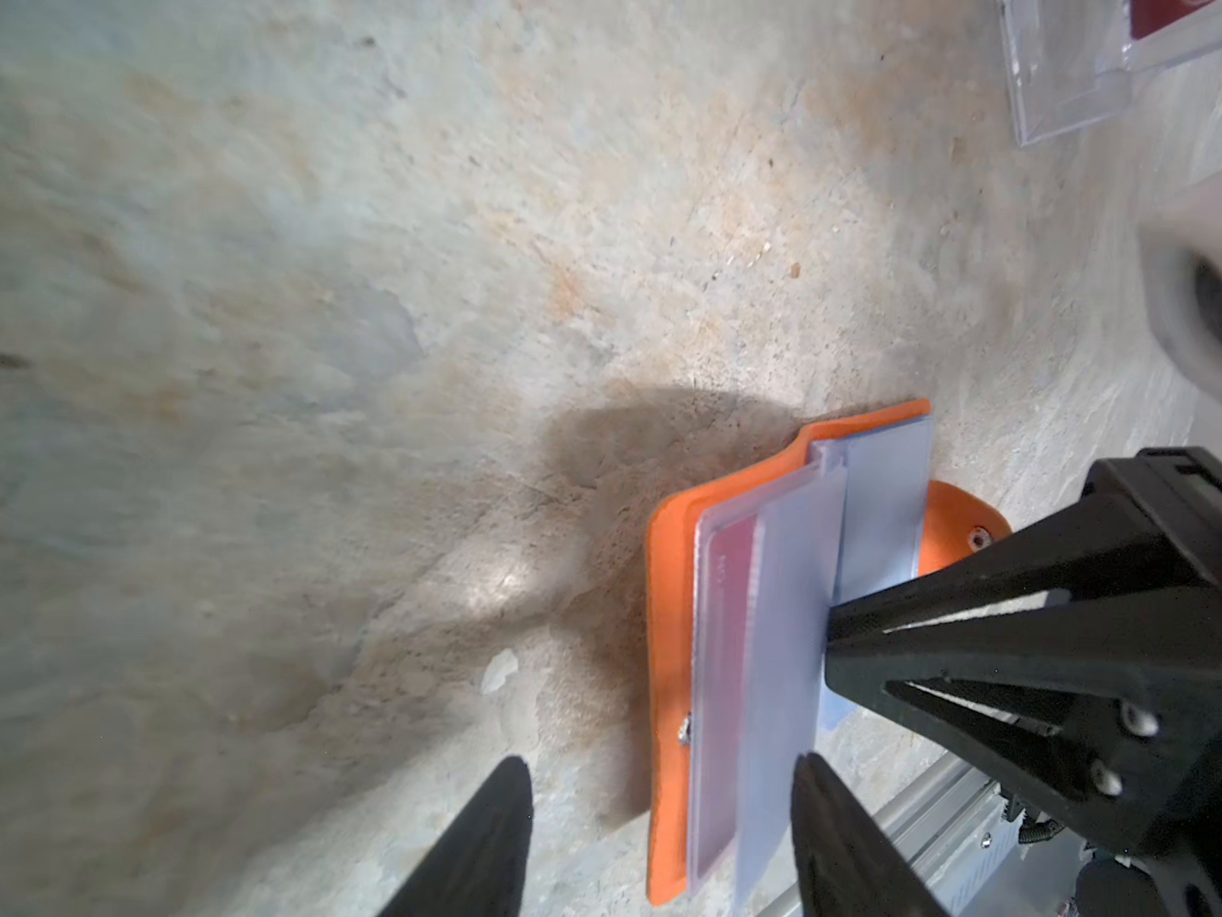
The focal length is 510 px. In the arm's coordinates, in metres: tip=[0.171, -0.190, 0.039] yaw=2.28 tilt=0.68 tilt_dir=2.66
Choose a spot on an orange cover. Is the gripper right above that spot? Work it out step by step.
Orange cover: pixel (958, 513)
Spot straight below the gripper: (567, 691)
Offset right in the picture ≈ 0.152 m
Offset up in the picture ≈ 0.019 m
Picture right, in the arm's axes = (cos(yaw), sin(yaw)) = (cos(2.28), sin(2.28)) = (-0.651, 0.759)
Picture up, in the arm's axes = (-sin(yaw), cos(yaw)) = (-0.759, -0.651)
Move = offset right * picture right + offset up * picture up = 0.152 * (-0.651, 0.759) + 0.019 * (-0.759, -0.651) = (-0.113, 0.103) m
New position = tip + move = (0.171, -0.190) + (-0.113, 0.103) = (0.058, -0.087) m
Distance to move = sqrt((-0.113)^2 + 0.103^2) = 0.153 m
Lined up (within 0.02 m)? 0.153 >= 0.02, so no
